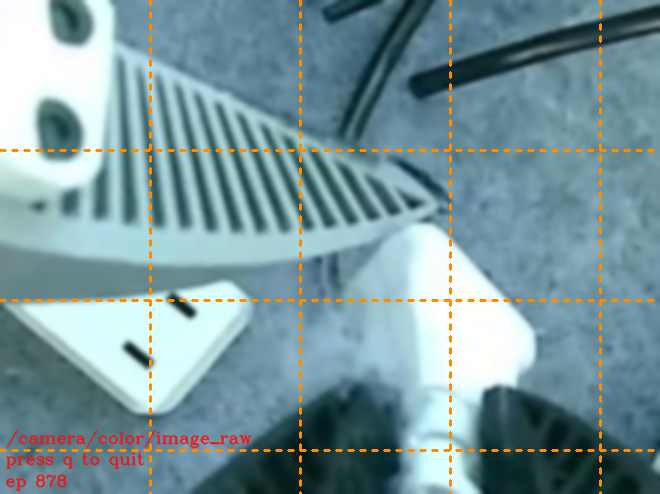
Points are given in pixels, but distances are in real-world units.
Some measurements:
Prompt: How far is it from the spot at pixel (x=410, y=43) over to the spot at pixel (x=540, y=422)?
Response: 13.9 centimetres

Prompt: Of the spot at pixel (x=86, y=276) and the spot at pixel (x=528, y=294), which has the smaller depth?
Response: the spot at pixel (x=86, y=276)

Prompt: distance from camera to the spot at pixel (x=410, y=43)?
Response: 24.2 centimetres

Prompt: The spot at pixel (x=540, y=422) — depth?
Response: 11.7 centimetres

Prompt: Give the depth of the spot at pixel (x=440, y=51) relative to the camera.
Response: 24.1 centimetres

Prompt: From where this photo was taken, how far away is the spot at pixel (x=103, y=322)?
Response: 22.0 centimetres

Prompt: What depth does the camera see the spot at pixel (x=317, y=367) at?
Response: 23.5 centimetres

